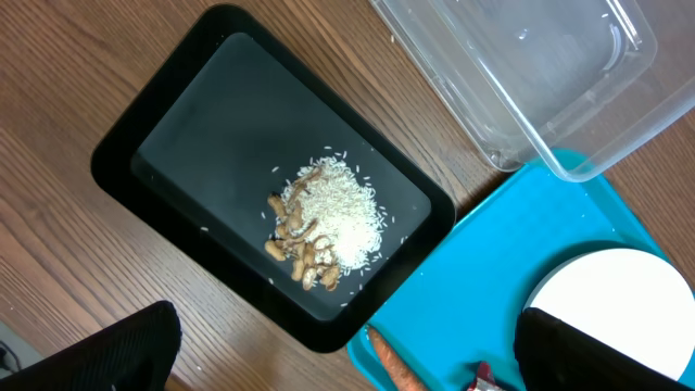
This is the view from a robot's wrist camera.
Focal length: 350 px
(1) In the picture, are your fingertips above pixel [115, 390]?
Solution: yes
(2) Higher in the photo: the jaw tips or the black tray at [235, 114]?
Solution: the black tray at [235, 114]
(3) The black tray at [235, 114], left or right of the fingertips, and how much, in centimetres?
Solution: left by 10.4 cm
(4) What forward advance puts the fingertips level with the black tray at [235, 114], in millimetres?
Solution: 250 mm
